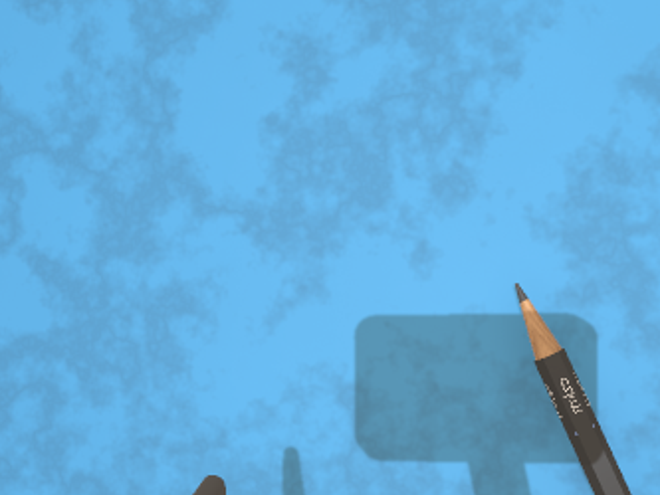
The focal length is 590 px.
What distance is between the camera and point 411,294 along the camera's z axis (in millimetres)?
173

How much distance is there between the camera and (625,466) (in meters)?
0.15

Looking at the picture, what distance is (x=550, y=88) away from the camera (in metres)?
0.17

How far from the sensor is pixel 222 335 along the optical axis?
7.27 inches

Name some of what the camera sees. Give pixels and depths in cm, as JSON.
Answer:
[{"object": "pencil", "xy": [593, 450], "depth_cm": 14.6}]

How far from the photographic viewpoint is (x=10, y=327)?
202 mm

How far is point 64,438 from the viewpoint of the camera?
192mm
